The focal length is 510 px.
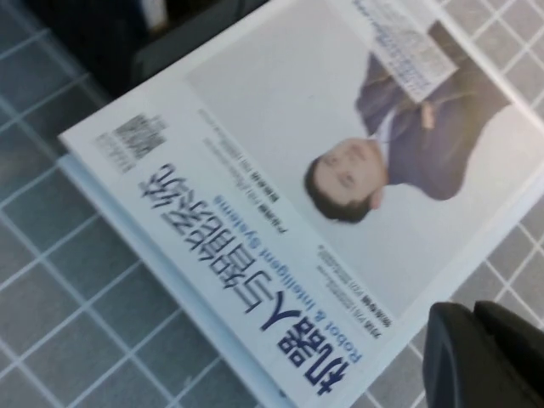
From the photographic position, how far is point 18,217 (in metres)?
0.279

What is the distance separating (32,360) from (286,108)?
207mm

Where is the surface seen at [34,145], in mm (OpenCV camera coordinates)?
(-132, -37, 292)

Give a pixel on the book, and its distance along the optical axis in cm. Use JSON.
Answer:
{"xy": [280, 195], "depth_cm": 31.6}

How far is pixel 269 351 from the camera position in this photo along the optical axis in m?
0.289

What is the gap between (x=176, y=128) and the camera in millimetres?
307

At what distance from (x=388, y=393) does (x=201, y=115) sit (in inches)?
8.23

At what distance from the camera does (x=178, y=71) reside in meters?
0.316

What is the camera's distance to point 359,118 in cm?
34.7

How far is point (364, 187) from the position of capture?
335mm

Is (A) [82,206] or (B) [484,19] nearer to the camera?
(A) [82,206]

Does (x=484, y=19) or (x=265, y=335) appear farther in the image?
(x=484, y=19)

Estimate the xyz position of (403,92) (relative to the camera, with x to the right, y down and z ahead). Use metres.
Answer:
(0.095, -0.084, 0.363)

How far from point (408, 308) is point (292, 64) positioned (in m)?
0.175

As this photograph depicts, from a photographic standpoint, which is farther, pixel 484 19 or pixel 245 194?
pixel 484 19

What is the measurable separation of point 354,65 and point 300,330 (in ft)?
0.607

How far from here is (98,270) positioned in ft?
0.932

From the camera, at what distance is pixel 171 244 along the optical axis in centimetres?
29.0
